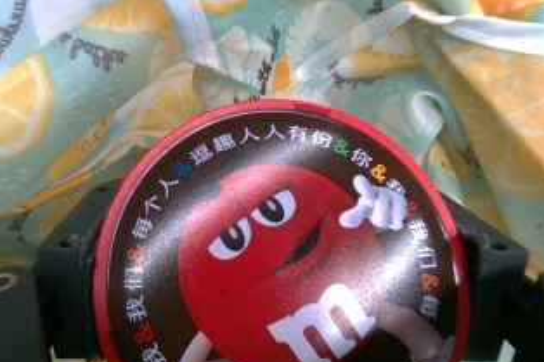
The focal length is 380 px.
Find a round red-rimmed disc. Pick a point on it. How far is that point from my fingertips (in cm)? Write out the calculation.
Where the fingertips would meet: at (259, 203), depth ≈ 11.4 cm
Round red-rimmed disc: at (279, 248), depth ≈ 6.9 cm
Forward = object depth − fingertip depth = 6.9 − 11.4 = -4.5 cm
Right of the fingertips ≈ 0.0 cm
Down from the fingertips ≈ 0.5 cm
Straight-line distance = √(forward² + right² + down²) = √((-4.5)² + 0.0² + 0.5²) = 4.5 cm
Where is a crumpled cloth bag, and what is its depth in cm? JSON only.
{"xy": [32, 101], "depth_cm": 9.1}
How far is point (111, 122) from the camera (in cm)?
11.7
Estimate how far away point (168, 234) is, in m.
0.069
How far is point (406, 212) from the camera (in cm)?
7.1
